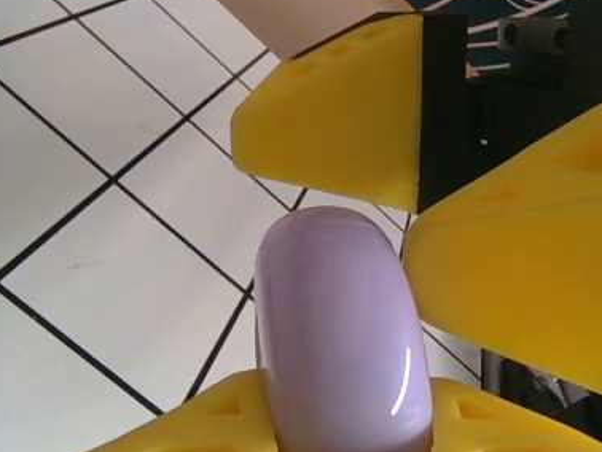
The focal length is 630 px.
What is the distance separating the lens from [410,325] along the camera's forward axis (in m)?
0.077

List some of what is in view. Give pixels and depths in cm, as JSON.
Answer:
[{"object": "lilac case", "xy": [343, 389], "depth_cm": 7.1}]

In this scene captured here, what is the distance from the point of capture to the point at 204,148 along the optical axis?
17.08 inches

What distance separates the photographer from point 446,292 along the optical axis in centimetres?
8.7

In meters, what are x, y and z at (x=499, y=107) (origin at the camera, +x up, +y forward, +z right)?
(0.035, 0.179, 0.058)

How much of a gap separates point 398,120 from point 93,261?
0.654 ft

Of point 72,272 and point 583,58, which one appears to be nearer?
point 583,58

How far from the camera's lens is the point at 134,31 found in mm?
465

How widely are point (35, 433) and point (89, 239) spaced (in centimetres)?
10.2

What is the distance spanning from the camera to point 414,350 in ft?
0.247

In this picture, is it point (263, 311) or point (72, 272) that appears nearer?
point (263, 311)

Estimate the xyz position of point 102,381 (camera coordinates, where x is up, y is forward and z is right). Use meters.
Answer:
(-0.067, 0.282, -0.085)

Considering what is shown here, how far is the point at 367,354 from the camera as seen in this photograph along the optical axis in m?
0.073

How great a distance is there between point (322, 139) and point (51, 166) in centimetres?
21.8

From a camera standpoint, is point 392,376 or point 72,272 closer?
point 392,376

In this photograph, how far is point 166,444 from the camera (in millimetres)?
73

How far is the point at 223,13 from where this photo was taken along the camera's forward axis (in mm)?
584
